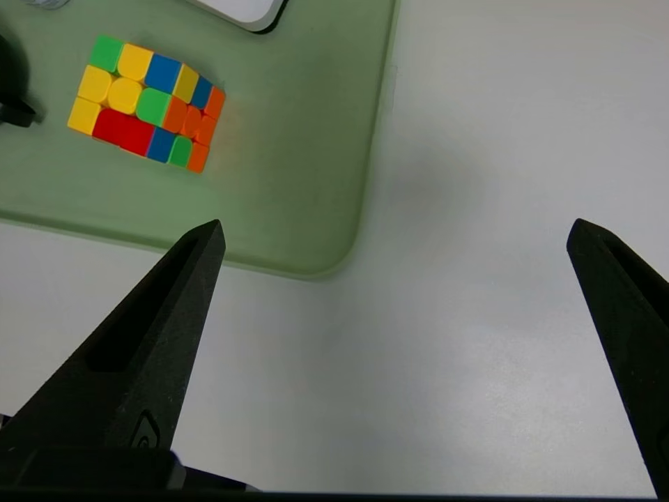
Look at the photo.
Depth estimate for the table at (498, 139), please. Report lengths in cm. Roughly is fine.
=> Depth: 26 cm.
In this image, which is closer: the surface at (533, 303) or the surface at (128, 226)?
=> The surface at (533, 303) is nearer.
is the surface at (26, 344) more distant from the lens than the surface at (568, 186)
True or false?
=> true
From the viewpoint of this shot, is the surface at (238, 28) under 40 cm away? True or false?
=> true
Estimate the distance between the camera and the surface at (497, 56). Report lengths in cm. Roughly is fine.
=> It's about 26 cm away.
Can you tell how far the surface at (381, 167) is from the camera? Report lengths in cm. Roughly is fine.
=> 28 cm from the camera.
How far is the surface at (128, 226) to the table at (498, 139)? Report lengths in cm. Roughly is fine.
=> I get 25 cm.
